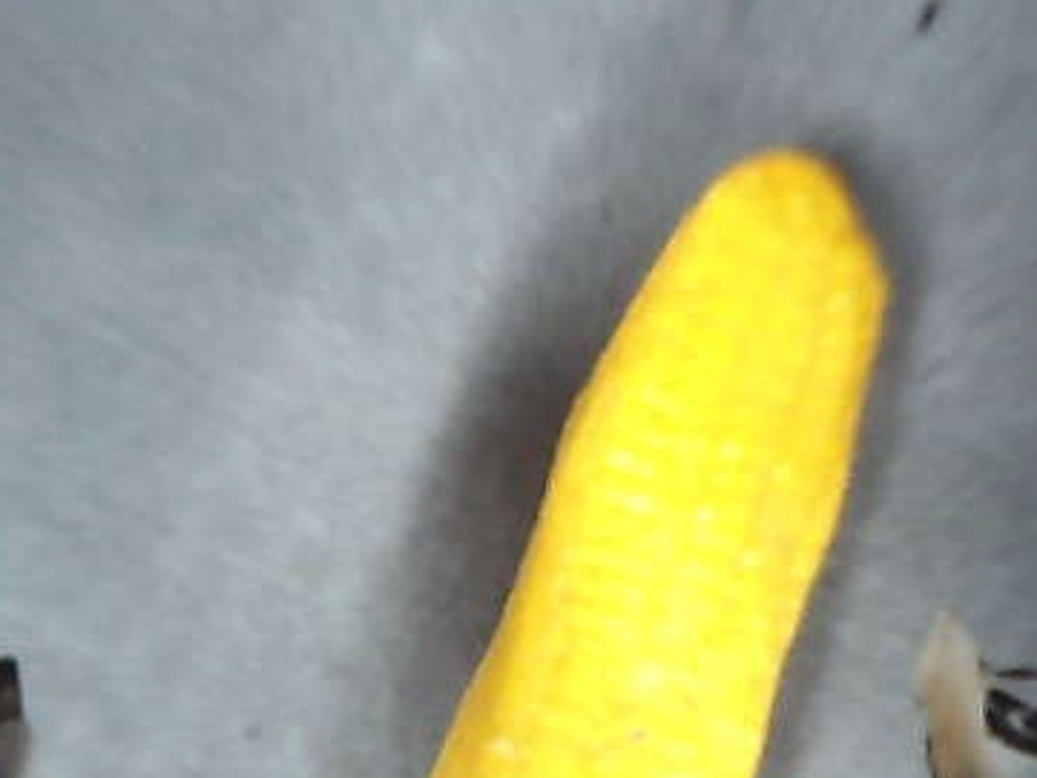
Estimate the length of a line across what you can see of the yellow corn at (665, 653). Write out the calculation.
Physical size ≈ 3.6 cm
Edges: (513, 596), (774, 694)
Size in the image = √((774 - 513)² + (694 - 596)²) = 279 px
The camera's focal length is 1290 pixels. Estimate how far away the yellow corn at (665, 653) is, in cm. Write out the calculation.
Distance from the camera = focal length · physical size / size in the image = 1290 · 3.6 / 279 = 16.6 cm
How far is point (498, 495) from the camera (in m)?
0.199
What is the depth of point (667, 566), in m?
0.165
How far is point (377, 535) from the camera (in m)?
0.201
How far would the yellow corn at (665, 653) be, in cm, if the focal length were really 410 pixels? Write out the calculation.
Distance from the camera = focal length · physical size / size in the image = 410 · 3.6 / 279 = 5.3 cm
